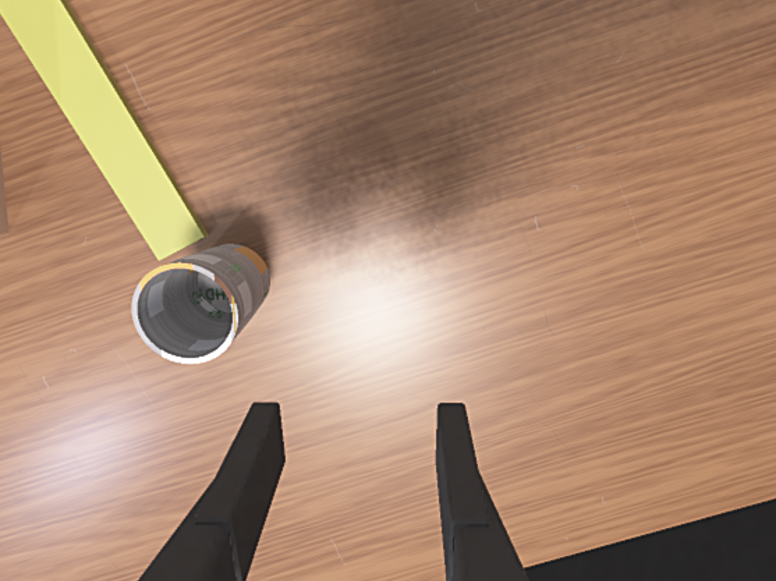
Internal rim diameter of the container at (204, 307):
3.2 cm
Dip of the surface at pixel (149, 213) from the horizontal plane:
0°
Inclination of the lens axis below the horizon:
75°
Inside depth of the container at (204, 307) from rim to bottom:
4.7 cm
